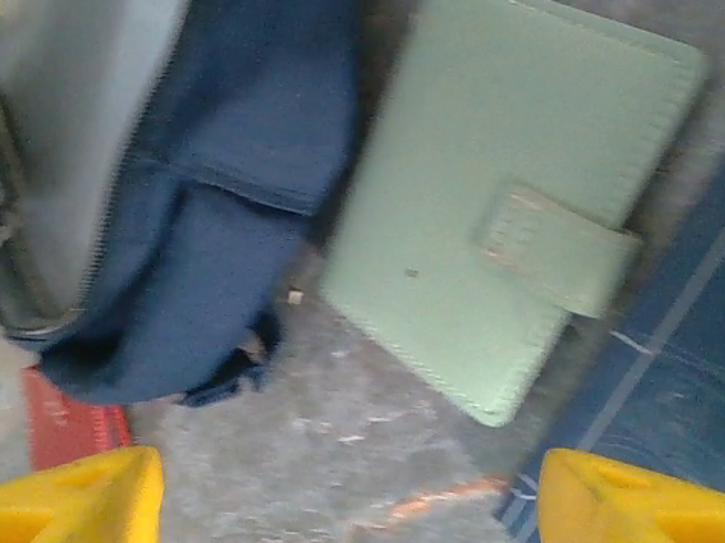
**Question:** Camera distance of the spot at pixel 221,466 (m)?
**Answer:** 0.271 m

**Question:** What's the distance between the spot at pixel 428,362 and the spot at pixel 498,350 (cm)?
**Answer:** 2.3 cm

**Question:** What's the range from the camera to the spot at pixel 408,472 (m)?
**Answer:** 0.203 m

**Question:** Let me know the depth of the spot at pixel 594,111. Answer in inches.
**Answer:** 5.4 in

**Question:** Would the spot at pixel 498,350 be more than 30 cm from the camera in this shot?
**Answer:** no

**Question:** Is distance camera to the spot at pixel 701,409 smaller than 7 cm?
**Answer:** no

